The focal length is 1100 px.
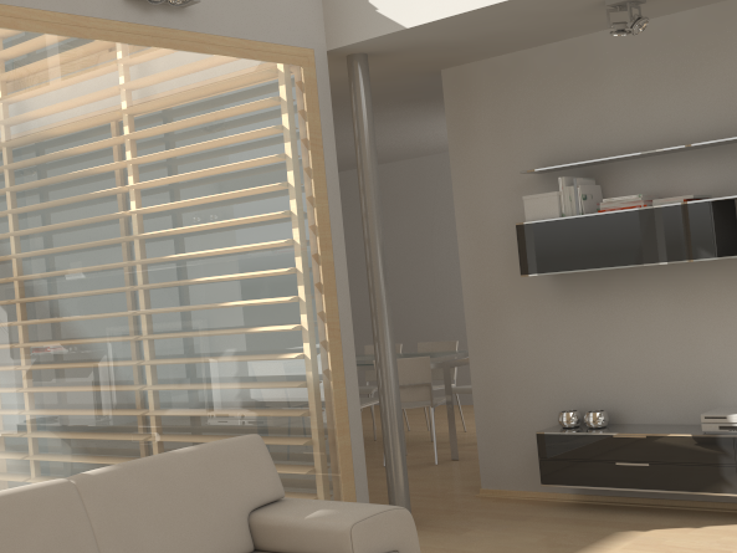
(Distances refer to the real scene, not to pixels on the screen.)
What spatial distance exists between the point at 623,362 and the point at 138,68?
10.1ft

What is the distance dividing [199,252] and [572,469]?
7.94ft

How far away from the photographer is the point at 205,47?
5445mm

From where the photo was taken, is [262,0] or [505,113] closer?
[262,0]

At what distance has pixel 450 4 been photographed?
5512 millimetres

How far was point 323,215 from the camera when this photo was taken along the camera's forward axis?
5.98 meters

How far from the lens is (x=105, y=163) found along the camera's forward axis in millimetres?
4964

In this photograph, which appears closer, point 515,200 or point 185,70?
point 185,70

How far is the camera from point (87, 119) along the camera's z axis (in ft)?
16.1

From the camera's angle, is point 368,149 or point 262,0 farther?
point 368,149

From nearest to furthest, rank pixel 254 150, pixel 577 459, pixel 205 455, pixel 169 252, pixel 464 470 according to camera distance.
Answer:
1. pixel 205 455
2. pixel 169 252
3. pixel 254 150
4. pixel 577 459
5. pixel 464 470

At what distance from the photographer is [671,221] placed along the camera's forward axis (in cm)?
564

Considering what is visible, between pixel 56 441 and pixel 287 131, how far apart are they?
2.04 m

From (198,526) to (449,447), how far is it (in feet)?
16.7

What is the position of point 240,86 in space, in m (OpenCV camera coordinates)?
(-0.65, -0.96, 5.60)

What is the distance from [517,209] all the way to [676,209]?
122 centimetres

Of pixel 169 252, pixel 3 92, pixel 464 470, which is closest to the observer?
pixel 3 92

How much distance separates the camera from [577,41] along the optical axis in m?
6.28

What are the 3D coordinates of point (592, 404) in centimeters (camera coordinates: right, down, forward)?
(130, 74, 636)

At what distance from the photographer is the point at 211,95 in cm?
546

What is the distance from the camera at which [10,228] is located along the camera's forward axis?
4601 millimetres

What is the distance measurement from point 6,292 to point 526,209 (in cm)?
294

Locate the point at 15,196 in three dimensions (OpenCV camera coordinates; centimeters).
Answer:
(-145, -33, 463)
